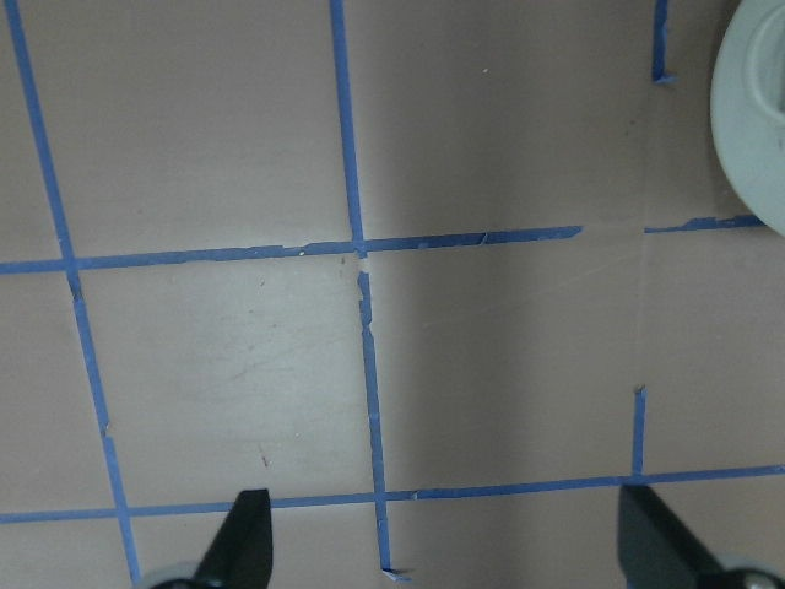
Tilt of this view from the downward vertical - 16 deg
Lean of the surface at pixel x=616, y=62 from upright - 90 deg
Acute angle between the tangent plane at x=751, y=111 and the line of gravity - 78 deg
